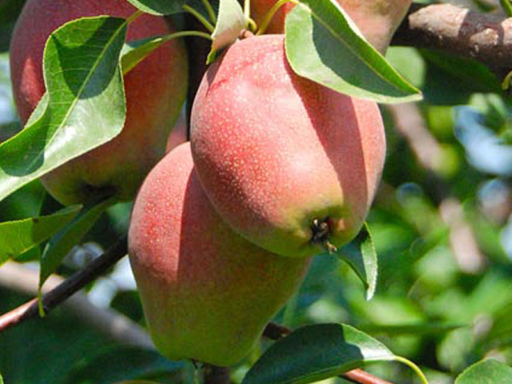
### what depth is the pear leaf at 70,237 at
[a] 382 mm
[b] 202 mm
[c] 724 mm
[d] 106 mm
[c]

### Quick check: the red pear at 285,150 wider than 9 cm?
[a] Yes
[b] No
[b]

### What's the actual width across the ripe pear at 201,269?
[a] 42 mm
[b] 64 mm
[b]

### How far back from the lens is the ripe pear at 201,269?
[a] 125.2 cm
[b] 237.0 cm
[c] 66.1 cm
[c]

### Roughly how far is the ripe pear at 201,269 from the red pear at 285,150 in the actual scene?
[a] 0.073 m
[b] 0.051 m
[a]

